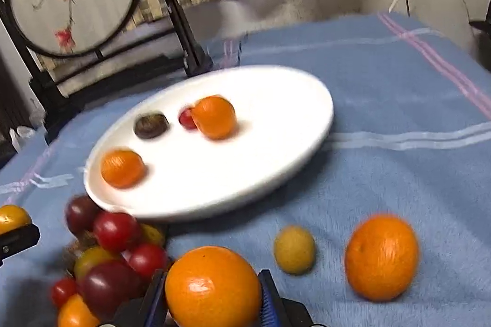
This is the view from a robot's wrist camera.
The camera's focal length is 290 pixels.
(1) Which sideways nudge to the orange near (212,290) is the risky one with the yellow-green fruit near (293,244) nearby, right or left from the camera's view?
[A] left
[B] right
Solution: [B] right
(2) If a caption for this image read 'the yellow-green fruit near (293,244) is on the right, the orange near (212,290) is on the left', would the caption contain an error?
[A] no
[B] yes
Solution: [A] no
